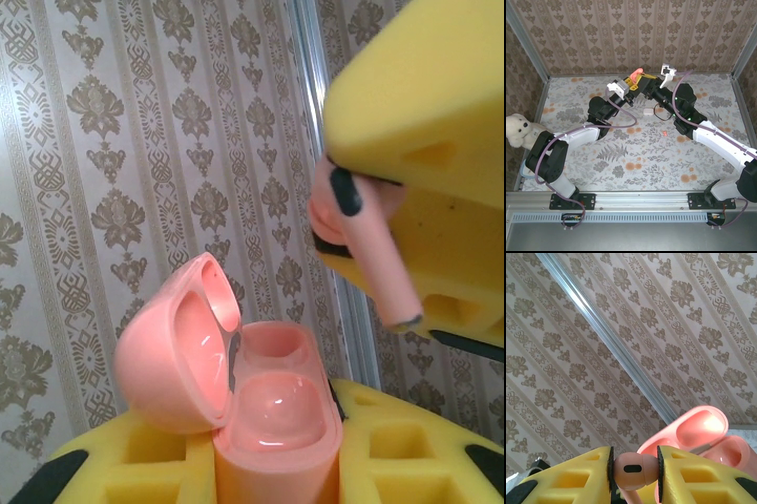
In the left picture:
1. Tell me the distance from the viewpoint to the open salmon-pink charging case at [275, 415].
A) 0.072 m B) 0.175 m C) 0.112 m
A
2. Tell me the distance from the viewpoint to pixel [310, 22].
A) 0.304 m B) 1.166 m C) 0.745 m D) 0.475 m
C
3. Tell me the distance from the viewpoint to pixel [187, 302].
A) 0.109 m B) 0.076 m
B
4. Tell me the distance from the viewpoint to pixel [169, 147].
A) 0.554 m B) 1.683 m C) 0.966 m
A
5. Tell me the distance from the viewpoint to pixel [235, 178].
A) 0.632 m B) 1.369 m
A
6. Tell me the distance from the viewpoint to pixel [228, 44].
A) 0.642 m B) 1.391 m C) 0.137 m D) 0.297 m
A
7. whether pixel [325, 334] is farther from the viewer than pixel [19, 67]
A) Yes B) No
A
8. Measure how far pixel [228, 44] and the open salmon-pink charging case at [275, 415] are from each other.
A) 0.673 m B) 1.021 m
A
